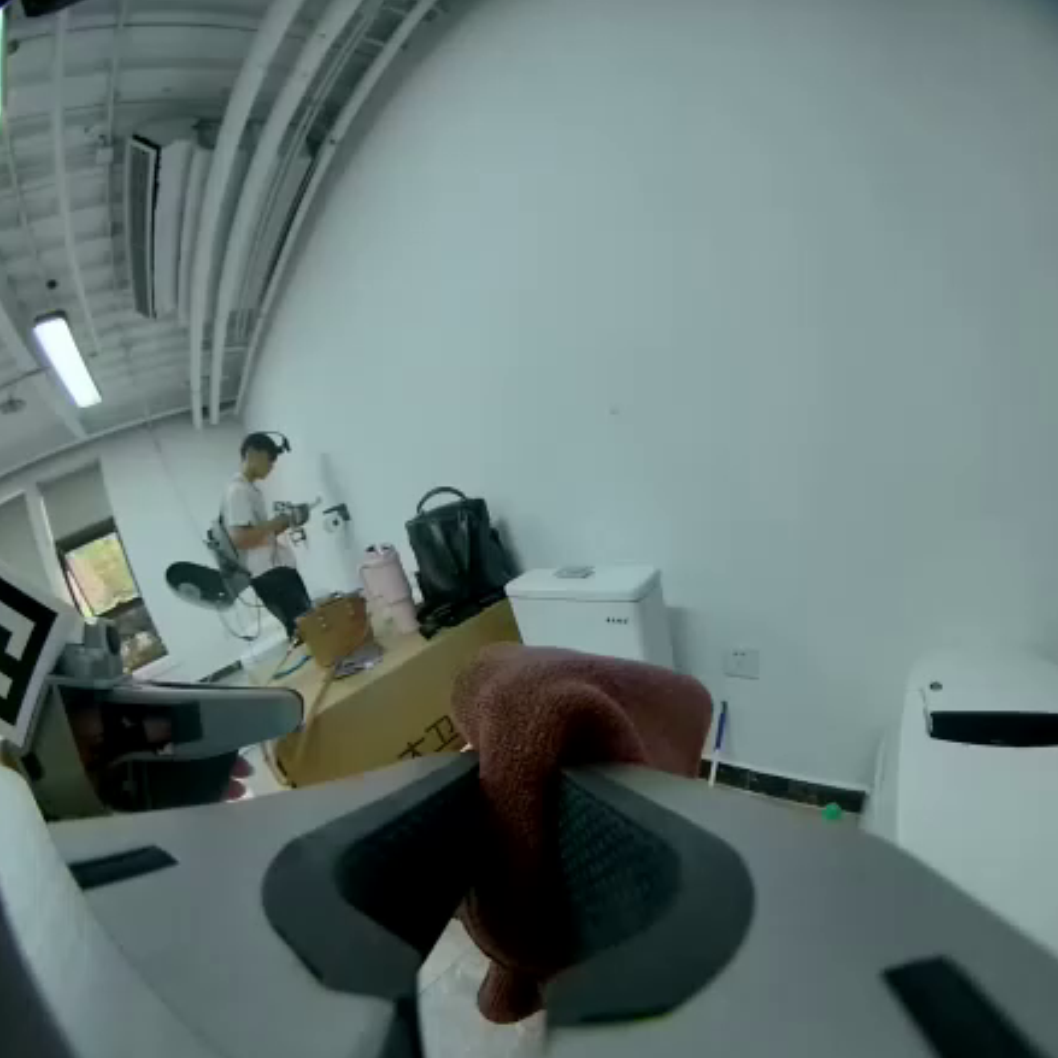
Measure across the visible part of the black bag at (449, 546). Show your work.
Actual size ≈ 24.0 cm
Edge pixels: (415, 554), (497, 536)
Apparent size = √((497 − 415)² + (554 − 536)²) = 84 px
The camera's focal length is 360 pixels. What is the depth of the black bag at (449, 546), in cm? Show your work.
Depth = focal length × actual size ÷ apparent size = 360 × 24.0 ÷ 84 = 102.9 cm
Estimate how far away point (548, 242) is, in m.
0.689
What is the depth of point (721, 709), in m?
0.816
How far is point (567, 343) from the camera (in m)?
0.768
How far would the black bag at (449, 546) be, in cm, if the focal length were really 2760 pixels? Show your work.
Depth = focal length × actual size ÷ apparent size = 2760 × 24.0 ÷ 84 = 788.6 cm
